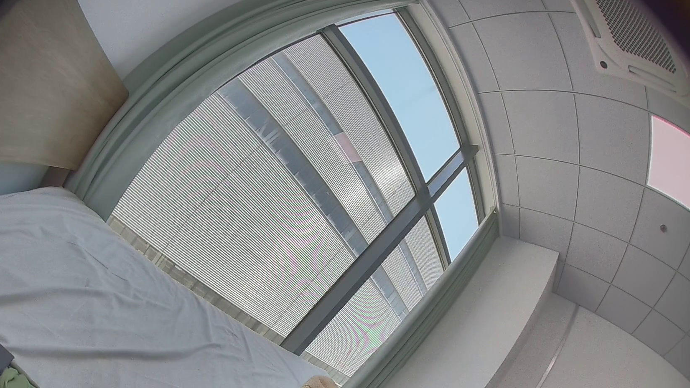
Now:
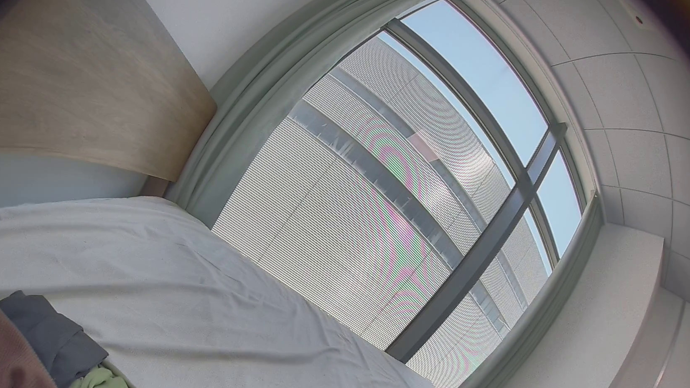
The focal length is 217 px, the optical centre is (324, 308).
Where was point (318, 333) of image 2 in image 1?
[201, 330]
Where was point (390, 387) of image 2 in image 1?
[272, 378]
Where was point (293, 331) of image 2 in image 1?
[173, 329]
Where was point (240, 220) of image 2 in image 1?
[135, 212]
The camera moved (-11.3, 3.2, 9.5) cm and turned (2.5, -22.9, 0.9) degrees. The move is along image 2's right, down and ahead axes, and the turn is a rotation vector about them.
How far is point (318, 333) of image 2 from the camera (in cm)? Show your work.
Same point in image 1: (201, 330)
Lens distortion: too large to triangulate
Depth by eye ≈ 75.7 cm
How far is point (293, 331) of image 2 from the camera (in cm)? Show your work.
Same point in image 1: (173, 329)
Lens distortion: too large to triangulate
Depth by eye ≈ 63.0 cm
